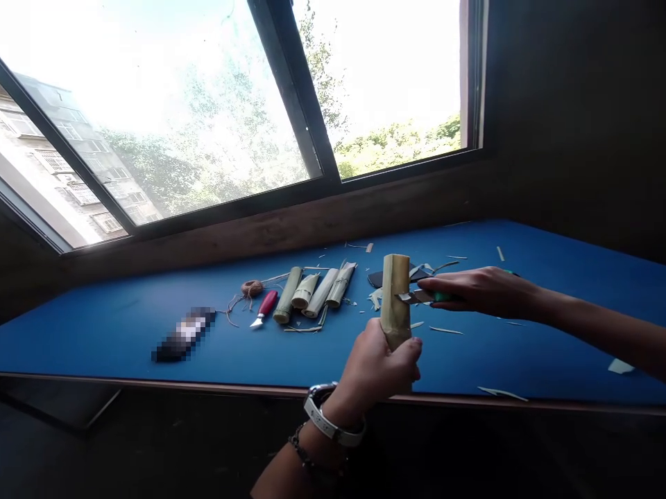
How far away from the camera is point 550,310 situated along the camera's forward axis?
283 millimetres

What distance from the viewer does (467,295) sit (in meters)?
0.289

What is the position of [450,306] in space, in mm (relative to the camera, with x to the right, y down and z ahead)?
(130, 87, 293)

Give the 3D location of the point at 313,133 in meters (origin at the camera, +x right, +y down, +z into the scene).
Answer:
(-0.064, -0.471, 0.671)

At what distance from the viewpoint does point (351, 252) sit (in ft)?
2.411

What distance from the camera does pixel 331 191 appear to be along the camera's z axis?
771 millimetres

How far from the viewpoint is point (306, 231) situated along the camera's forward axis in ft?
2.807

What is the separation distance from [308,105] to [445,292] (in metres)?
0.726

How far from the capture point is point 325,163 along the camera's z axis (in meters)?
0.723

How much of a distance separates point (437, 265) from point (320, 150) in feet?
1.831

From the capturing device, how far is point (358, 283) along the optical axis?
547 millimetres

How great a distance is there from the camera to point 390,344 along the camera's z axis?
0.256 metres

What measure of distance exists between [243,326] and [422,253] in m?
0.512

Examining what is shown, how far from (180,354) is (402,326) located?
1.501 ft

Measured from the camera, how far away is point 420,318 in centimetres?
42.4

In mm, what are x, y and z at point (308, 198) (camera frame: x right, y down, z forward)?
(-90, -241, 783)

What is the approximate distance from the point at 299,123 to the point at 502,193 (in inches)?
25.91

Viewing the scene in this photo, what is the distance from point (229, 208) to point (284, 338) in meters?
0.656
